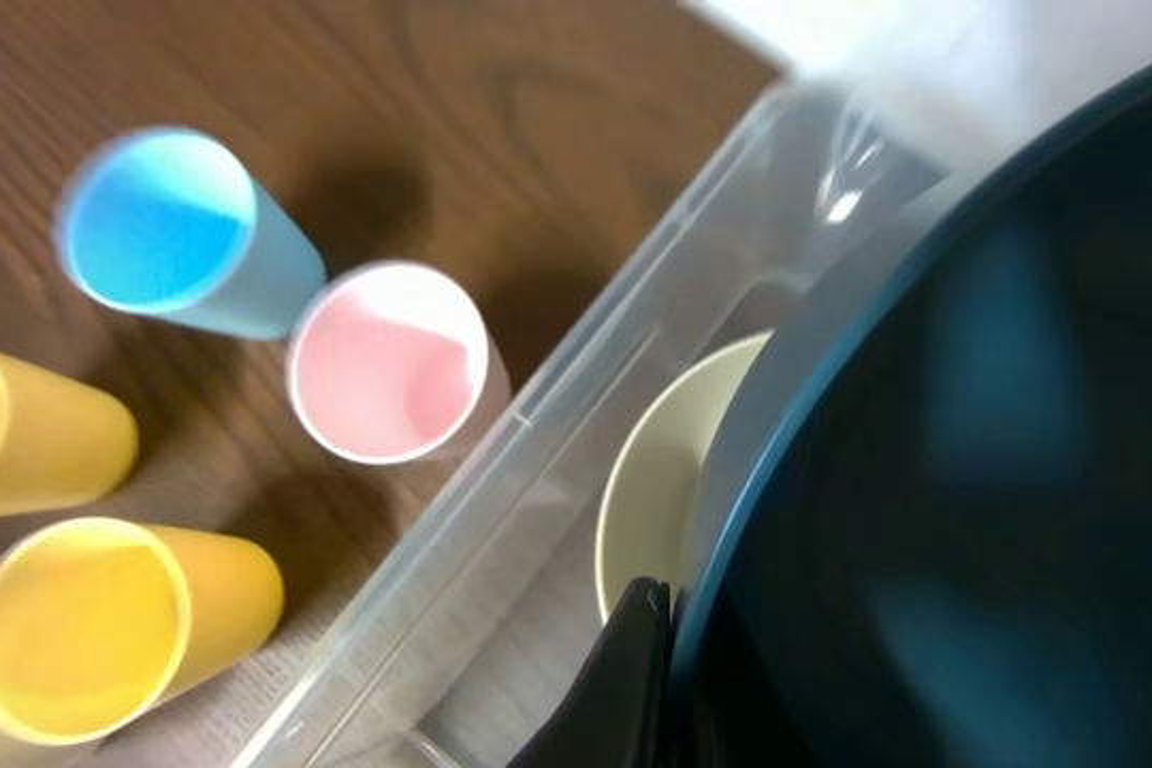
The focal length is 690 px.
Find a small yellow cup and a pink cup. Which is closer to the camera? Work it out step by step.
Small yellow cup: pixel (137, 606), depth ≈ 28.1 cm
Pink cup: pixel (400, 385), depth ≈ 31.1 cm
Depths: 28.1 < 31.1
Answer: small yellow cup
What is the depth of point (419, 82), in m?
0.376
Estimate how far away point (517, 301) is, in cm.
35.0
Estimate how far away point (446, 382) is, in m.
0.334
